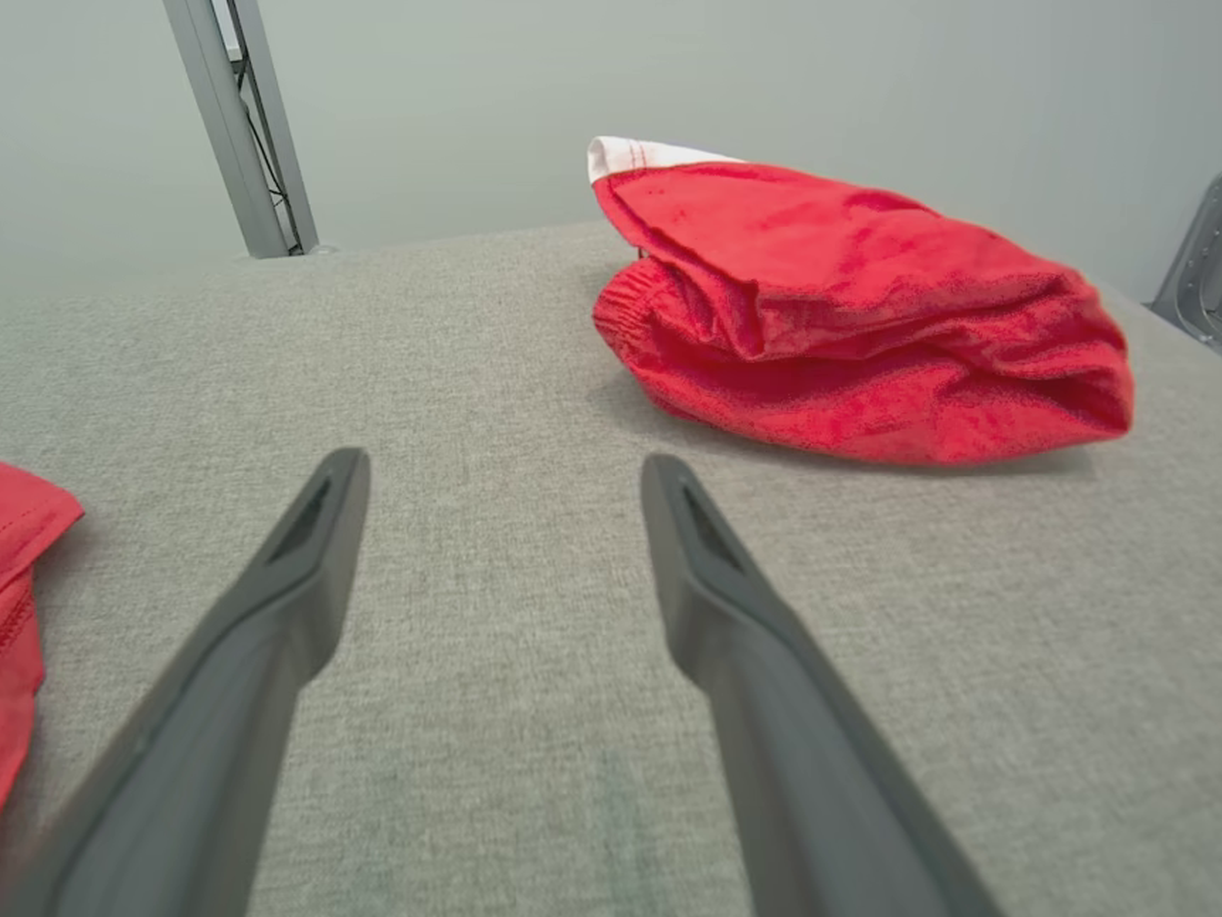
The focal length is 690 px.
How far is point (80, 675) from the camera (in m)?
0.171
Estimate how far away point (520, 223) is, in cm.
69.4
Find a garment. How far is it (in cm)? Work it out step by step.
Position in the image: (828, 319)
Opposite edges: (618, 273), (1130, 377)
Size in pixels = sqrt((1130 - 618)^2 + (377 - 273)^2) = 522 px
Physical size ≈ 14.6 cm
Depth = focal length * physical size / size in pixels = 690 * 14.6 / 522 = 19.3 cm
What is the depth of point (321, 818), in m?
0.143
